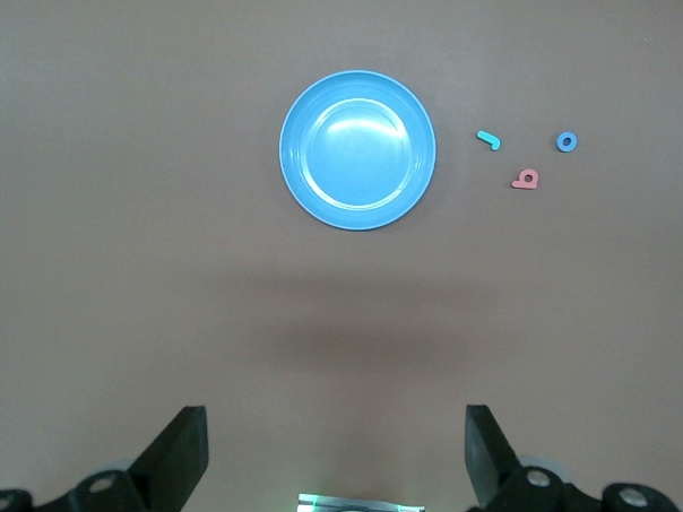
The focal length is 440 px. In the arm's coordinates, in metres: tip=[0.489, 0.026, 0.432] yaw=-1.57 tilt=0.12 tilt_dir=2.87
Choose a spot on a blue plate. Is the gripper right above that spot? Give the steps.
Blue plate: pixel (359, 149)
Going straight down, the gripper lands at: (368, 230)
Offset right in the picture ~ -0.011 m
Offset up in the picture ~ 0.104 m
Picture right, in the arm's axes = (cos(yaw), sin(yaw)) = (cos(-1.57), sin(-1.57)) = (0.001, -1.000)
Picture up, in the arm's axes = (-sin(yaw), cos(yaw)) = (1.000, 0.001)
Move = offset right * picture right + offset up * picture up = -0.011 * (0.001, -1.000) + 0.104 * (1.000, 0.001) = (0.104, 0.011) m
New position = tip + move = (0.489, 0.026) + (0.104, 0.011) = (0.593, 0.037) m
Length of the move = sqrt(0.104**2 + 0.011**2) = 0.105 m
Lined up (within 0.02 m)? 0.105 >= 0.02, so no
